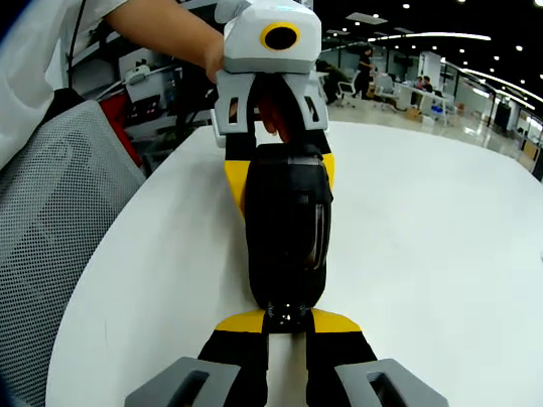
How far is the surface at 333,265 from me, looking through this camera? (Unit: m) I'd estimate 0.165 m.
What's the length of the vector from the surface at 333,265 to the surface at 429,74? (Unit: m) Roughly 6.273 m.
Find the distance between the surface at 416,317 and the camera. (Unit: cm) Maybe 11.4 cm.
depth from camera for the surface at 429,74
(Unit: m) 3.606 m, roughly.
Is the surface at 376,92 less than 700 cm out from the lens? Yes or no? yes
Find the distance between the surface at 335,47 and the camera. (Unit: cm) 438.3 cm from the camera.
